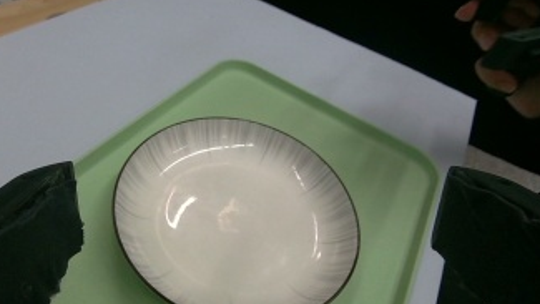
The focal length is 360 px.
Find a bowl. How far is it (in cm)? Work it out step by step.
Position in the image: (238, 228)
Edges: (115, 222), (356, 222)
Size in pixels = 356 − 115 = 241 px
Physical size ≈ 17.9 cm
Depth = focal length × physical size / size in pixels = 360 × 17.9 / 241 = 26.7 cm
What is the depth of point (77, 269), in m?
0.244
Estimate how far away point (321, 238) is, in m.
0.285
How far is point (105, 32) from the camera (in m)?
0.447
